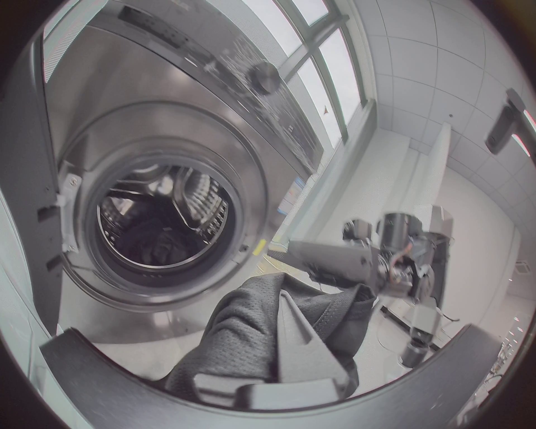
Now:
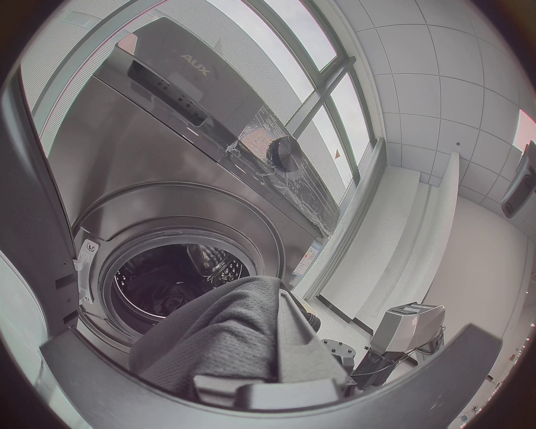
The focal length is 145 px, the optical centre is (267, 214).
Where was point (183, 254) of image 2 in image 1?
[170, 207]
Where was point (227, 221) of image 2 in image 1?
[208, 143]
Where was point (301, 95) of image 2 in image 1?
[287, 50]
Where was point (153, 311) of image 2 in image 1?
[142, 261]
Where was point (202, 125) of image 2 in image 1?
[183, 48]
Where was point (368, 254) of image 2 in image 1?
[354, 213]
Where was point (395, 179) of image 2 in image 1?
[384, 142]
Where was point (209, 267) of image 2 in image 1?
[197, 219]
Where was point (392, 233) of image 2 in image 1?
[378, 193]
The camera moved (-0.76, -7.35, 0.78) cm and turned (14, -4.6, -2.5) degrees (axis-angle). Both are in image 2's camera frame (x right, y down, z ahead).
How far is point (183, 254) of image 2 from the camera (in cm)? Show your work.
In image 1: (170, 207)
Lens distortion: too large to triangulate
Estimated depth ≈ 47.9 cm
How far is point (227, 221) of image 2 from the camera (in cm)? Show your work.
In image 1: (208, 143)
Lens distortion: too large to triangulate
Estimated depth ≈ 22.6 cm
